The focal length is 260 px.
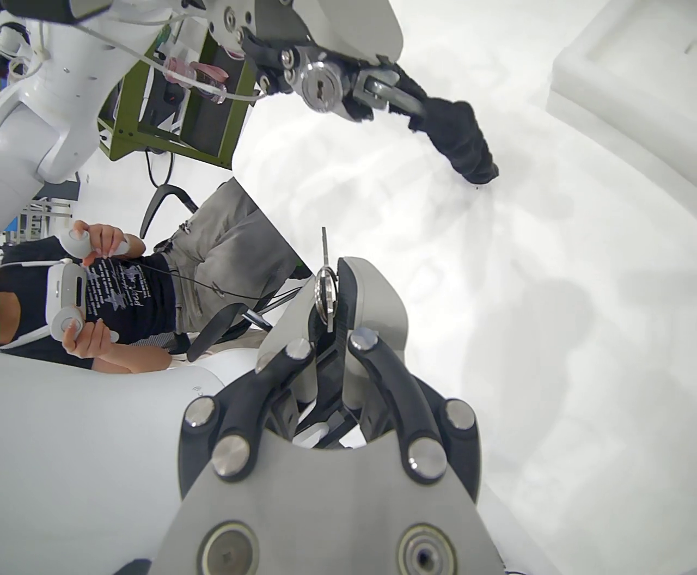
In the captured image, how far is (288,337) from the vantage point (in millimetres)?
96

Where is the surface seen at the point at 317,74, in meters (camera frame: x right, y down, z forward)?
(-0.010, -0.086, 0.106)

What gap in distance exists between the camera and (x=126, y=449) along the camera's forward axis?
0.813ft

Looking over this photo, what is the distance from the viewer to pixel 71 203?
321.3 cm

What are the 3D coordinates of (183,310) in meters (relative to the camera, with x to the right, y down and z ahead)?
(-0.487, 0.101, 0.798)

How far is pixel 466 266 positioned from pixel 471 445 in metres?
0.32

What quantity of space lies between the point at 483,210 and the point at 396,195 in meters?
0.13

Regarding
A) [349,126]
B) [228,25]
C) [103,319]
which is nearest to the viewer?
[228,25]

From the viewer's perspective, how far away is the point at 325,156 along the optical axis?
0.47 metres

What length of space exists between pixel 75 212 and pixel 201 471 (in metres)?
4.83

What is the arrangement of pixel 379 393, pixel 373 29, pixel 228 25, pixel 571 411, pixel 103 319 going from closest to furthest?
pixel 379 393 → pixel 373 29 → pixel 228 25 → pixel 571 411 → pixel 103 319

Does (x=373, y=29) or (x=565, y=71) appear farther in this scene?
(x=565, y=71)

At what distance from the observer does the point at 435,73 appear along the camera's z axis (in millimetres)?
353

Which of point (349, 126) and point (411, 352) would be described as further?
point (349, 126)

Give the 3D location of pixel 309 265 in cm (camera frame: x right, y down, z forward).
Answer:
(-6.2, -2.4, 49.8)

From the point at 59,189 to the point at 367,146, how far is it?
4.28 metres

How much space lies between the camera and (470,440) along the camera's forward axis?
0.06m

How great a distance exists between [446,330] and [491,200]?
0.18m

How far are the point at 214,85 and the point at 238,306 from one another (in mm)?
829

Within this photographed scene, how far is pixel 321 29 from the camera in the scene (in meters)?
0.10

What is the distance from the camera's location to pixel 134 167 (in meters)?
2.24

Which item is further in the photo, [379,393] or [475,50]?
[475,50]

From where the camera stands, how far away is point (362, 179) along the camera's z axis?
0.43 m
